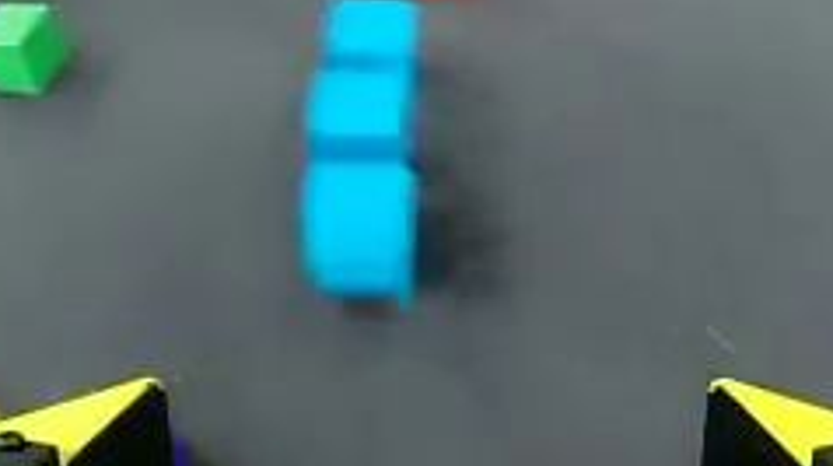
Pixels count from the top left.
<question>Can I get the width of the blue cube seen at x=358, y=208? Round it.</question>
<answer>approx. 3 cm</answer>
<question>The blue cube seen at x=358, y=208 from the green cube seen at x=26, y=50, distance? Round it.</question>
<answer>approx. 18 cm</answer>
<question>Tell me the distance from the viewpoint to the blue cube seen at x=358, y=208. Round it.</question>
<answer>approx. 22 cm</answer>
<question>Estimate depth: the green cube seen at x=26, y=50. Round it.</question>
<answer>approx. 28 cm</answer>
